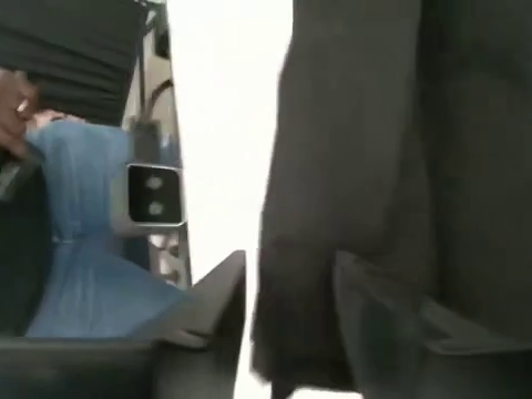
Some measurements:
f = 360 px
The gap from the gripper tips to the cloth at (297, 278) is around 0.7 cm.
